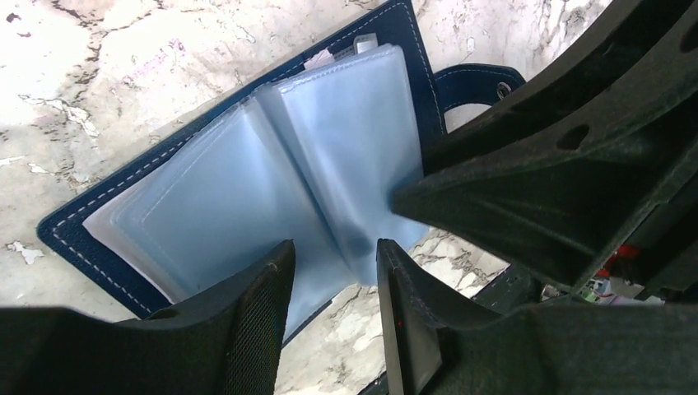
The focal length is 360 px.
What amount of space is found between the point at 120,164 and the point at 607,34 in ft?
0.526

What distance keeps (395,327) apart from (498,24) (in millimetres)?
185

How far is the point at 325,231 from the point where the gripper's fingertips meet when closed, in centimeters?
1.1

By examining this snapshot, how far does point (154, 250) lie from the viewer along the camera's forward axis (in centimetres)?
11.7

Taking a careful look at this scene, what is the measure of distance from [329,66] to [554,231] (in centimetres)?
10.2

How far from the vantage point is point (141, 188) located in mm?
115

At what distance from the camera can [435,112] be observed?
0.182 meters

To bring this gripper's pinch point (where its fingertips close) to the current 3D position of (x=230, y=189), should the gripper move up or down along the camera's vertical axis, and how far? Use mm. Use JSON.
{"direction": "up", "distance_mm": 23}

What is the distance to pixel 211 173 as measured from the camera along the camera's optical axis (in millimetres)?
124

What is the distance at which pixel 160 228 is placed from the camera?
0.116m

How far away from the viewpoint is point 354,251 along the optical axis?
0.163 m

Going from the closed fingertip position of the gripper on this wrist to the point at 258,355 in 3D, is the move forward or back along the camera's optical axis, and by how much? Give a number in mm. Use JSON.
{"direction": "back", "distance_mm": 59}

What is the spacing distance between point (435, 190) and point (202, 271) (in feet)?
0.306

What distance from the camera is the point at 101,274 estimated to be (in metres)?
0.115

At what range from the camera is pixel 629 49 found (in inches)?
4.35

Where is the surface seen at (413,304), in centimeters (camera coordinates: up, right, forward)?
(-2.3, 1.4, 7.9)

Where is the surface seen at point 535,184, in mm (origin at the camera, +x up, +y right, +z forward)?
(6, 63, 122)

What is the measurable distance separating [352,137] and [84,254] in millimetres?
102

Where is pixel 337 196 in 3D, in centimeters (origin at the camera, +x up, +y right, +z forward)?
(0.2, -0.6, 15.1)

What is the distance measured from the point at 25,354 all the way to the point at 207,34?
4.50 inches

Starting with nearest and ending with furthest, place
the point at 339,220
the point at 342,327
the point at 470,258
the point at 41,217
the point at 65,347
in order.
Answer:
the point at 65,347
the point at 41,217
the point at 339,220
the point at 342,327
the point at 470,258

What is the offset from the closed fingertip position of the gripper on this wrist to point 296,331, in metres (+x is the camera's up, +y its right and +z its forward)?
(-0.041, -0.019, 0.016)

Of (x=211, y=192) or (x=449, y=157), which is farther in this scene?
(x=449, y=157)

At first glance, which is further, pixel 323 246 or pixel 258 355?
pixel 323 246

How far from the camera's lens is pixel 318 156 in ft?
0.463

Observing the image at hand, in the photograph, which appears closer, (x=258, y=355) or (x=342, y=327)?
(x=258, y=355)

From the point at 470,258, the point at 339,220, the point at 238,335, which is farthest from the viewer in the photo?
the point at 470,258
